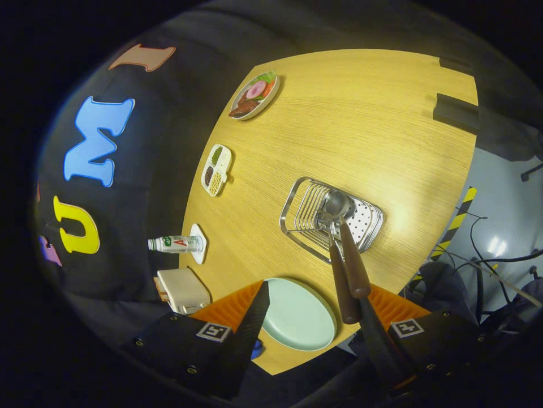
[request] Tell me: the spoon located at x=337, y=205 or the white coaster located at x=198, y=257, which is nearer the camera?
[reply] Should be the spoon.
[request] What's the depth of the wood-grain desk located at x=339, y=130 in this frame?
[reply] 29.9 centimetres, roughly.
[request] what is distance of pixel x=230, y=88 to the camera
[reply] Depth: 65.9 centimetres.
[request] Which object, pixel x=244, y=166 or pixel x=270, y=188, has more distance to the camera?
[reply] Looks like pixel x=244, y=166.
